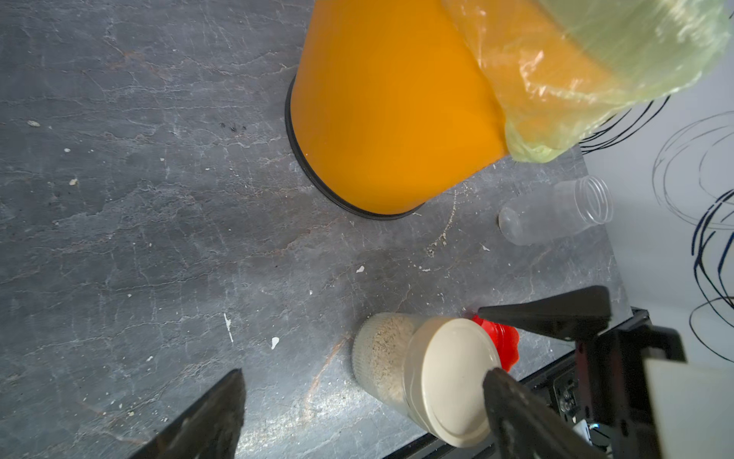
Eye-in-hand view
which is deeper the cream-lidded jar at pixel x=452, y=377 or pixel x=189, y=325 pixel x=189, y=325
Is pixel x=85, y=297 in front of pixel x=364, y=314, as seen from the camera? yes
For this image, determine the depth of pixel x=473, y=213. roughly 16.3 inches
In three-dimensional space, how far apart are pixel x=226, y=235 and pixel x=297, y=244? roughly 2.8 inches
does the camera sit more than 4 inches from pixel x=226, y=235 yes
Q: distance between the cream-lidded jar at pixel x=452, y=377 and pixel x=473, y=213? roughly 11.3 inches
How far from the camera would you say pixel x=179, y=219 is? roughly 9.5 inches
